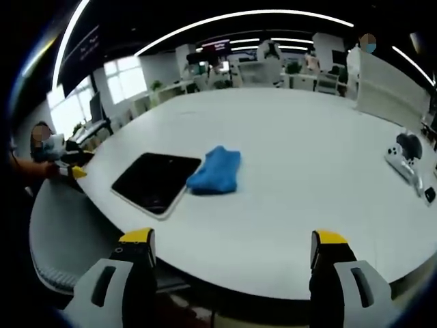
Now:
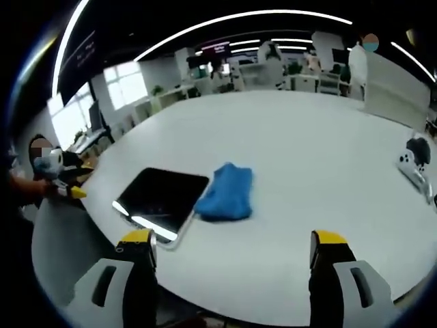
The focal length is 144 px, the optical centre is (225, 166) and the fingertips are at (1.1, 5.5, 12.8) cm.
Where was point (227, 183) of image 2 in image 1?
[217, 163]
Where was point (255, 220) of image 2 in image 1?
[240, 195]
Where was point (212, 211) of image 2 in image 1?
[201, 185]
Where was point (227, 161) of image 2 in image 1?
[219, 145]
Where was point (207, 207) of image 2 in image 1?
[197, 182]
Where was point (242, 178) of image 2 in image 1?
[230, 159]
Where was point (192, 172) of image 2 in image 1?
[186, 155]
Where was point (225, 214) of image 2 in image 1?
[213, 188]
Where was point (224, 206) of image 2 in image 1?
[212, 181]
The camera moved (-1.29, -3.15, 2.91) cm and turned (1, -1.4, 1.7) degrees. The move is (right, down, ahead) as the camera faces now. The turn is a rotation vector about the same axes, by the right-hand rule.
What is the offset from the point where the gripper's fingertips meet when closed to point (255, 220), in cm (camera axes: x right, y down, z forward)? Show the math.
Match in image 1: (240, 195)
Lens distortion: too large to triangulate
Depth by eye ≈ 20.5 cm
Right of the camera ≈ 4.5 cm
Down from the camera ≈ 8.2 cm
From the fingertips = (right, down, depth) - fingertips = (4.5, 8.2, 20.5) - (1.1, 5.5, 12.8) = (3.4, 2.7, 7.7) cm
Would the fingertips close on that exact spot? no
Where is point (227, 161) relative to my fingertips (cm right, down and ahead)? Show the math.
Match in image 1: (219, 145)
Lens distortion: too large to triangulate
Depth by eye ≈ 33.7 cm
Right of the camera = (x - centre x) · depth / focal length = (227 - 225) · 33.7 / 144 = 0.5 cm
Down from the camera = (y - centre y) · depth / focal length = (161 - 166) · 33.7 / 144 = -1.2 cm
From the fingertips = (right, down, depth) - fingertips = (0.5, -1.2, 33.7) - (1.1, 5.5, 12.8) = (-0.6, -6.7, 20.9) cm
Would the fingertips close on that exact spot? no
